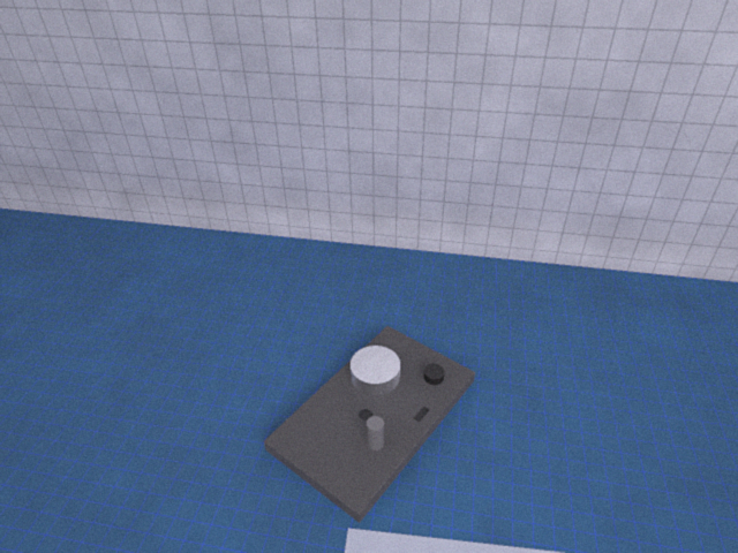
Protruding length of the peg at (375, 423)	2.4 cm
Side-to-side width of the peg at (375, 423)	1.2 cm
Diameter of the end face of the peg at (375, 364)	4.0 cm
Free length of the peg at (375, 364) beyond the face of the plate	1.5 cm
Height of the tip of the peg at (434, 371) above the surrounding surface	0.7 cm
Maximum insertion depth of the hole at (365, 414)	0.4 cm
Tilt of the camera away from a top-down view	51°
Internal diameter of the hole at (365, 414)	1.0 cm
